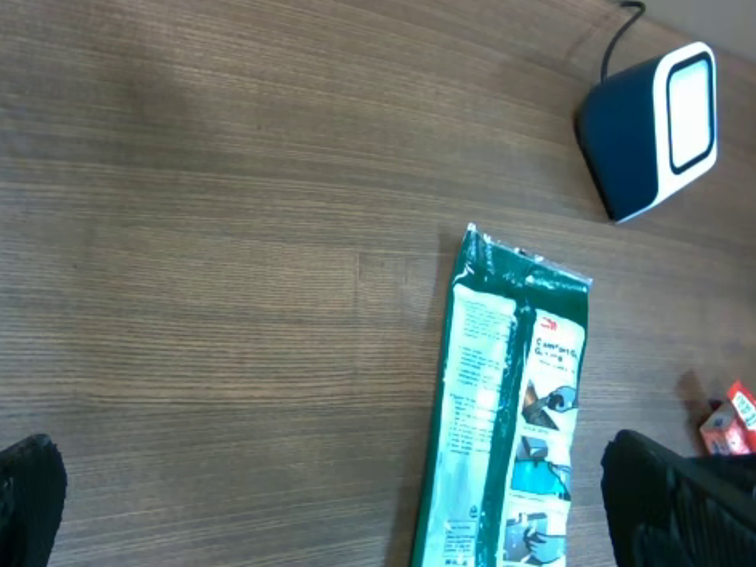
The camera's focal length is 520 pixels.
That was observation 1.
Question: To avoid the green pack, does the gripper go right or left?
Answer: left

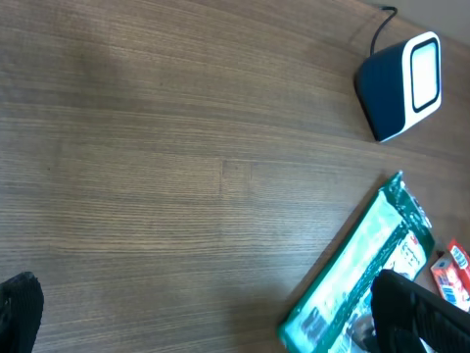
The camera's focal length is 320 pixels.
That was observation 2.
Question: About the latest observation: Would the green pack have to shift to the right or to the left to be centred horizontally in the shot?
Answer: left

